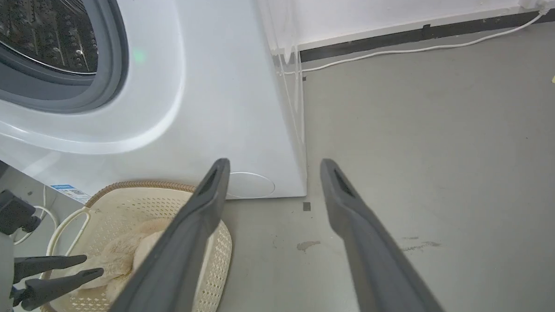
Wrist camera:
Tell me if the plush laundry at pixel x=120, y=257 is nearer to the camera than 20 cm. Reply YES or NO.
NO
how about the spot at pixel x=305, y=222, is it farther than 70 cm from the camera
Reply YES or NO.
NO
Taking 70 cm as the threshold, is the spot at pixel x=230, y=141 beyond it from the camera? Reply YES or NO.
NO
